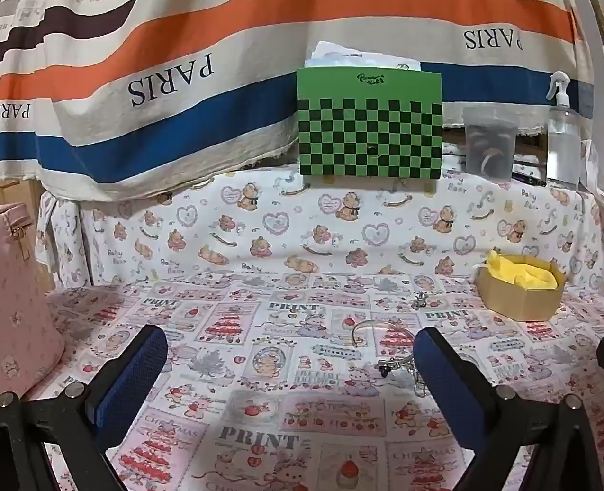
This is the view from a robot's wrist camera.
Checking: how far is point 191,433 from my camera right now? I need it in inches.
6.3 inches
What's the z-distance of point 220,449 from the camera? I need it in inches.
5.9 inches
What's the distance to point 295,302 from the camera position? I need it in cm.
32.9 centimetres
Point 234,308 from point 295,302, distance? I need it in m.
0.070 metres
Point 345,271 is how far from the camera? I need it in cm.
40.1 centimetres
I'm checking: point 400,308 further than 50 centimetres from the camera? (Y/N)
N
